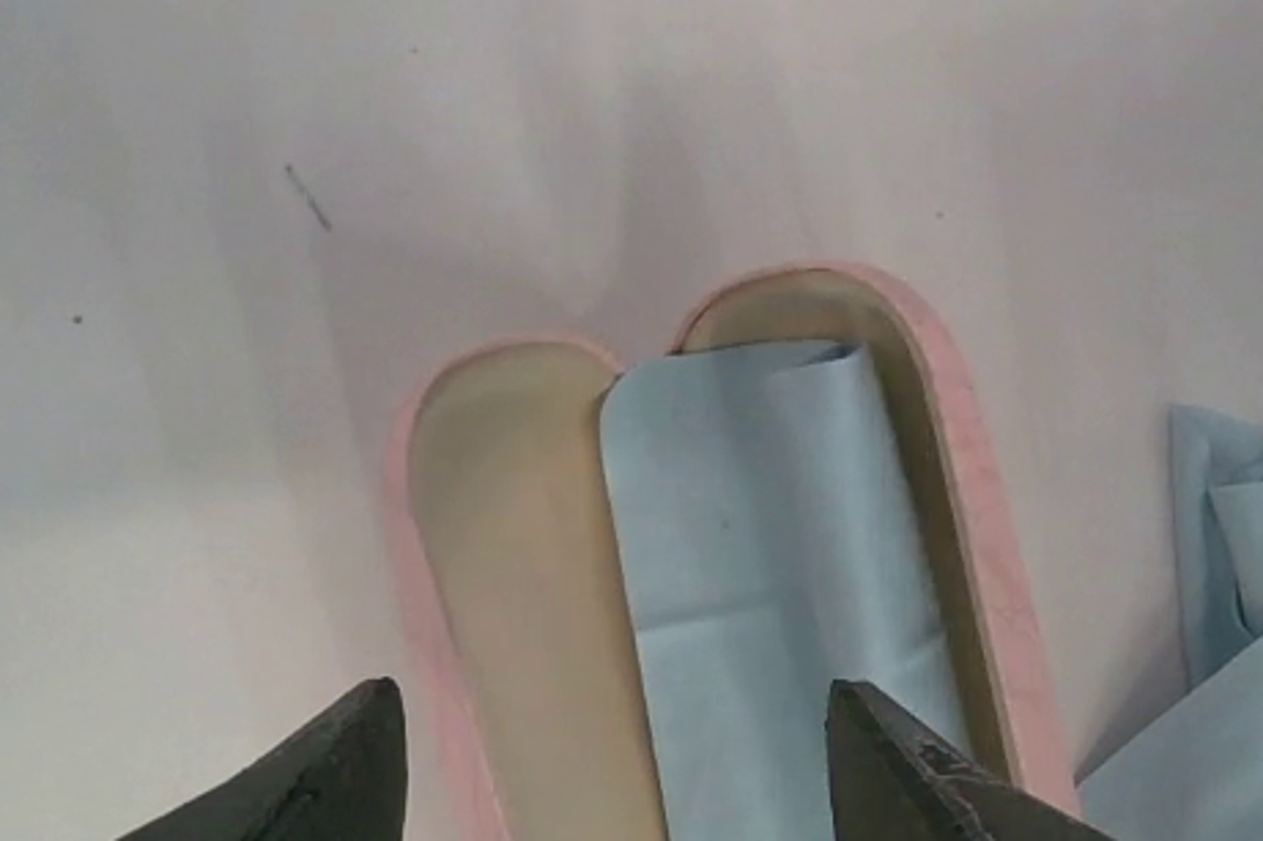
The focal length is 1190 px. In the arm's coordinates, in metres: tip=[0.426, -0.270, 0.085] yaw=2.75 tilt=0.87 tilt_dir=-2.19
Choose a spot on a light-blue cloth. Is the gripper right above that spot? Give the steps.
Light-blue cloth: pixel (1231, 793)
Spot straight below the gripper: (542, 665)
Gap right in the picture: about 0.143 m
Gap up in the picture: about -0.031 m
Picture right, in the arm's axes = (cos(yaw), sin(yaw)) = (cos(2.75), sin(2.75)) = (-0.924, 0.382)
Picture up, in the arm's axes = (-sin(yaw), cos(yaw)) = (-0.382, -0.924)
Move = gap right * picture right + gap up * picture up = 0.143 * (-0.924, 0.382) + (-0.031) * (-0.382, -0.924) = (-0.120, 0.083) m
Target = tip + move = (0.426, -0.270) + (-0.120, 0.083) = (0.306, -0.187) m
Length of the move = sqrt((-0.120)^2 + 0.083^2) = 0.146 m
Lined up (within 0.02 m)? 0.146 >= 0.02, so no
